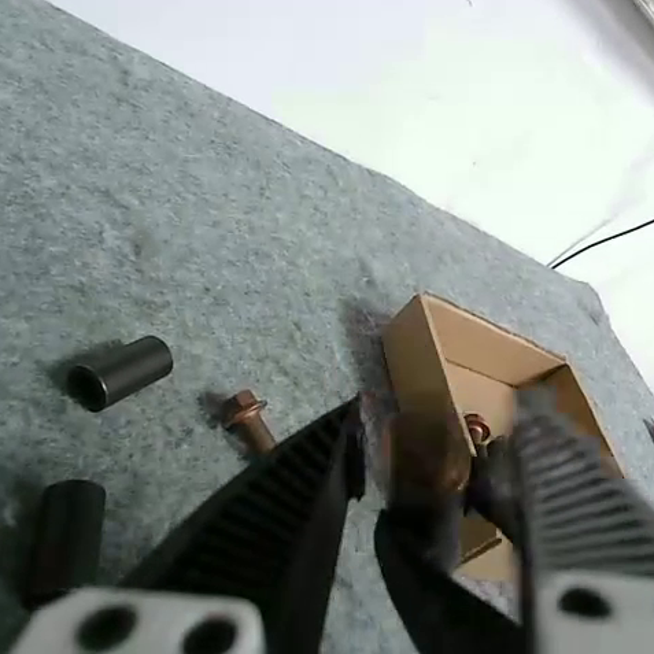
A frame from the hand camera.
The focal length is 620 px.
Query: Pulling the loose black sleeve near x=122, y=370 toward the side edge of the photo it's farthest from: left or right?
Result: right
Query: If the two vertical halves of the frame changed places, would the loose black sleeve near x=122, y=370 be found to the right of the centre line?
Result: yes
